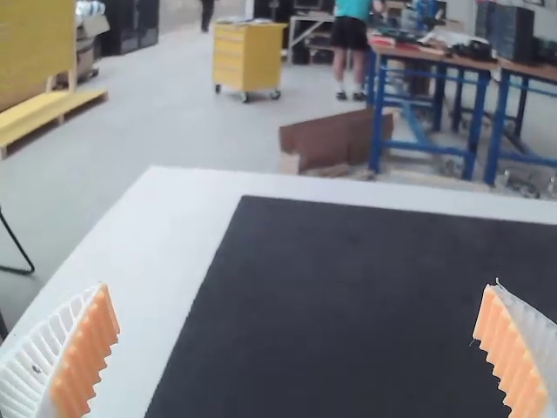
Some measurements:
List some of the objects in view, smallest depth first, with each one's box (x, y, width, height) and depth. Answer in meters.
- black mat: [146, 197, 411, 221]; 0.662 m
- black cabinet: [494, 5, 41, 59]; 2.494 m
- blue metal workbench: [484, 60, 73, 125]; 2.782 m
- brown cardboard box: [279, 108, 115, 65]; 3.022 m
- brown cardboard box: [440, 19, 26, 14]; 3.197 m
- yellow wooden structure: [0, 0, 107, 159]; 3.925 m
- brown cardboard box: [0, 83, 45, 28]; 4.083 m
- yellow tool cabinet: [213, 23, 73, 80]; 4.227 m
- brown cardboard box: [77, 15, 33, 25]; 4.822 m
- brown cardboard box: [57, 47, 38, 37]; 5.229 m
- black cabinet: [101, 0, 58, 56]; 6.666 m

